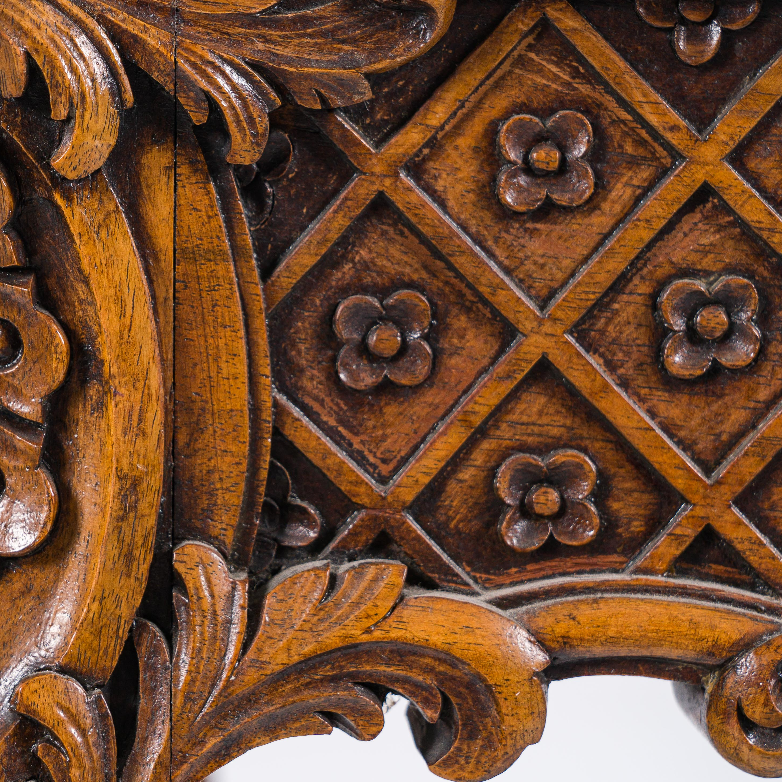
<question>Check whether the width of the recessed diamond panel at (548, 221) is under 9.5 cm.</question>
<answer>Yep</answer>
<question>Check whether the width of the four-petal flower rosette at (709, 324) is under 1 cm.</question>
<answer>Nope</answer>
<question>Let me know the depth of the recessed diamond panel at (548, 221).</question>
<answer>45.0 cm</answer>
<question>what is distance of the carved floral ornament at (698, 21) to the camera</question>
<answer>44.5 cm</answer>
